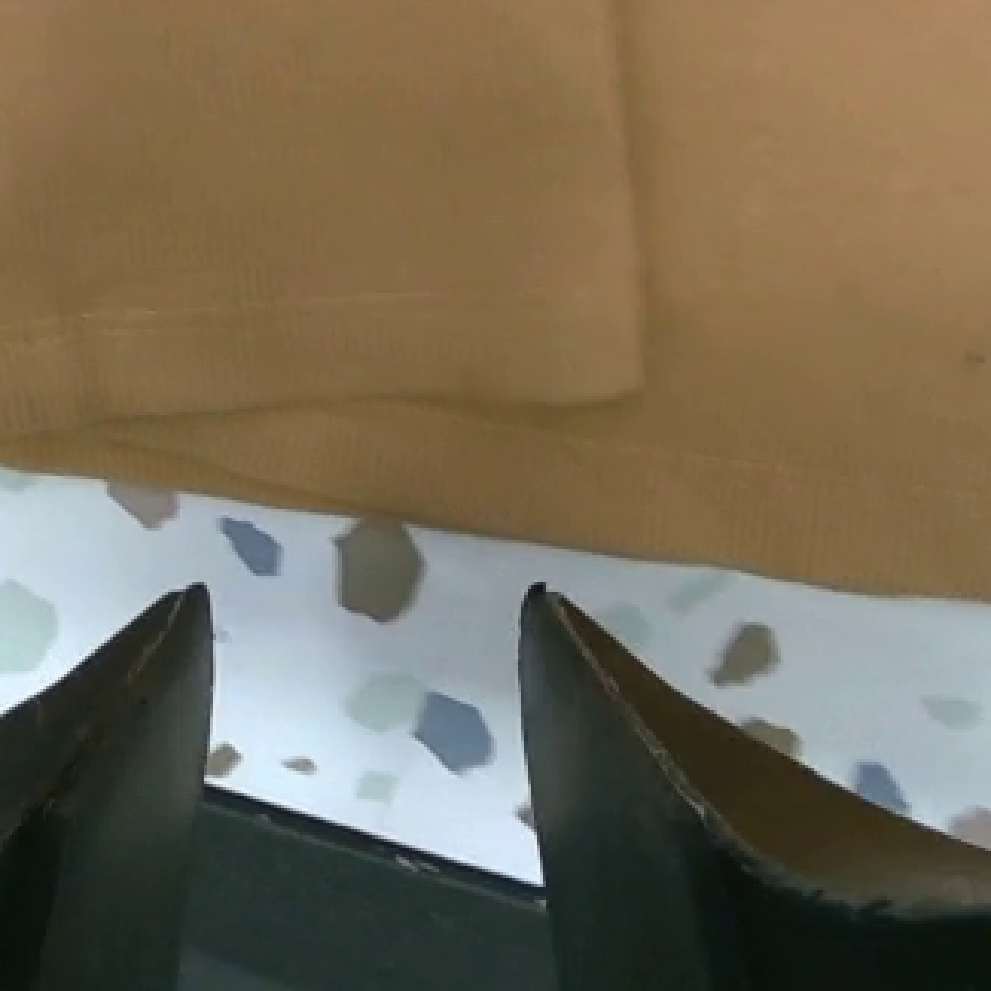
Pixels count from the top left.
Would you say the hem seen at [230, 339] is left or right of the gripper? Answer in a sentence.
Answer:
Pretty sure it's left.
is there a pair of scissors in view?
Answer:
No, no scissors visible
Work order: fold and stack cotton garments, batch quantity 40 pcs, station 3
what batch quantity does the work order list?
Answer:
The work order lists a batch quantity of 40 pcs.
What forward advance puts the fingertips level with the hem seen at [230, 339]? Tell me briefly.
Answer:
Close to 4.6 cm.
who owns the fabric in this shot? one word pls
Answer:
Unknown
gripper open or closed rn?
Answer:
Open, jaws apart
